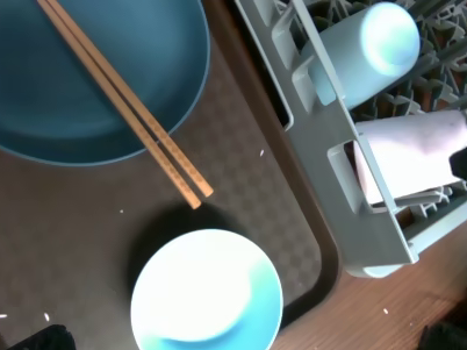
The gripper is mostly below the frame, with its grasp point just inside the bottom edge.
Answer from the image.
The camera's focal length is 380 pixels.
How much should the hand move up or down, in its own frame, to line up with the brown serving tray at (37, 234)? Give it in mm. 77 mm down.
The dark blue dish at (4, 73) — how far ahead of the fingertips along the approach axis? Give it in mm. 244 mm.
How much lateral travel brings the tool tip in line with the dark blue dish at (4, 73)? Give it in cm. 19 cm left.
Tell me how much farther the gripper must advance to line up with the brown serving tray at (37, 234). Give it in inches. 7 in.
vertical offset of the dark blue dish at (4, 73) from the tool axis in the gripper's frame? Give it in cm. 4 cm up.
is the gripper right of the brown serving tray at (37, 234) Yes.
